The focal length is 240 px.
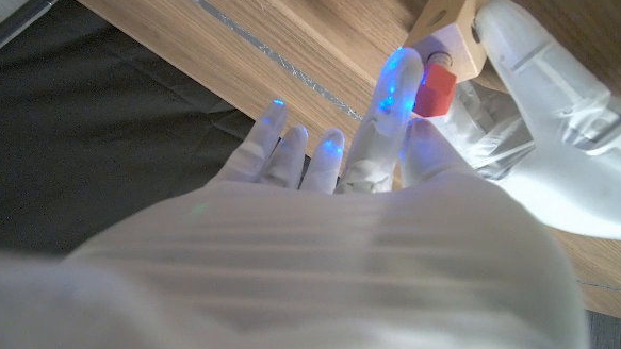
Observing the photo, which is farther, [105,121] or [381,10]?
[105,121]

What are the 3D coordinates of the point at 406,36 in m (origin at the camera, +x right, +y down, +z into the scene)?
(0.093, -0.123, 0.228)

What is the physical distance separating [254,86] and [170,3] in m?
0.156

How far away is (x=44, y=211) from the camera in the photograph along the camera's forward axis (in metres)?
0.463

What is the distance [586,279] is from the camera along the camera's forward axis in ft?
1.514

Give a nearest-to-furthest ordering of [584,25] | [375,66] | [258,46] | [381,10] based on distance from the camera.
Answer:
[584,25]
[381,10]
[375,66]
[258,46]

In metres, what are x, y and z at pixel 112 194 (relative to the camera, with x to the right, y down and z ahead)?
(-0.405, 0.037, 0.493)

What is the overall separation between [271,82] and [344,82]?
142mm

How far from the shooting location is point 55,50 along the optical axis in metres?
0.484

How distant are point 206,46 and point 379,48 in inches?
11.89

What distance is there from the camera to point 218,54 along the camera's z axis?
16.08 inches

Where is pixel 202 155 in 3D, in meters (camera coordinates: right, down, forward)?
(-0.244, -0.039, 0.544)

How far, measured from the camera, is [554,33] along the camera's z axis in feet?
0.565

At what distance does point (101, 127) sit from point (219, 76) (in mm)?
269

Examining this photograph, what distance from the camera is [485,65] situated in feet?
0.702

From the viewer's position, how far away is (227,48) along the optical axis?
38.2 centimetres

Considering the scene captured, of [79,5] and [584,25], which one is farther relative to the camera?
[79,5]

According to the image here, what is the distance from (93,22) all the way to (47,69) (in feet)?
0.403

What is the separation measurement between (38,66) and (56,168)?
0.619 feet

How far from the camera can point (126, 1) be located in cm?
40.6

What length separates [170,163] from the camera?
0.526 metres

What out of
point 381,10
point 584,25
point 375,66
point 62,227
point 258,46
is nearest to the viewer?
point 584,25
